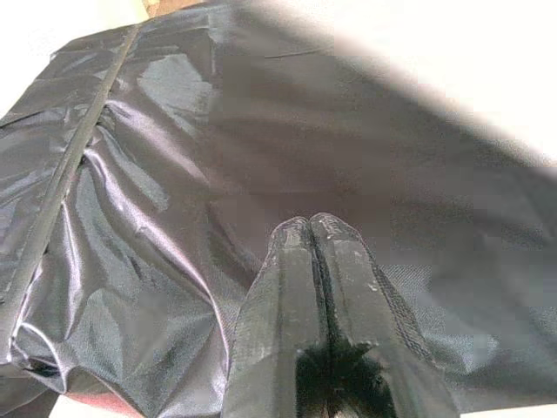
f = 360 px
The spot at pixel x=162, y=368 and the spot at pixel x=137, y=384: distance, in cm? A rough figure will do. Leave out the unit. 1
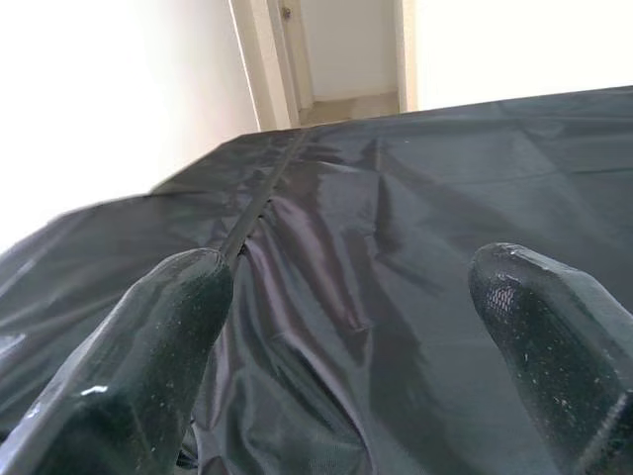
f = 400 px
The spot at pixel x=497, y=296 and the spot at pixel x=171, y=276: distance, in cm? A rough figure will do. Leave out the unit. 7
